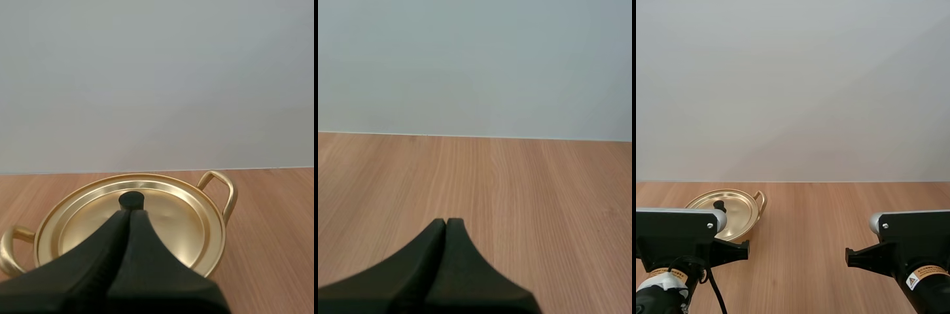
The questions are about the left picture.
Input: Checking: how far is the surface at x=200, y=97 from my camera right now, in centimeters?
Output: 38.8cm
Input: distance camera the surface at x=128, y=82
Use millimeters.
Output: 376mm
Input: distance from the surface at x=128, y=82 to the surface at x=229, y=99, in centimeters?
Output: 15.6cm
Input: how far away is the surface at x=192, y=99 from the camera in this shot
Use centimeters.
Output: 38.9cm
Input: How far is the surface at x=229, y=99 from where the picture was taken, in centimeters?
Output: 39.0cm
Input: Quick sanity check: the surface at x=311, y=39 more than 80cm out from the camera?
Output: no
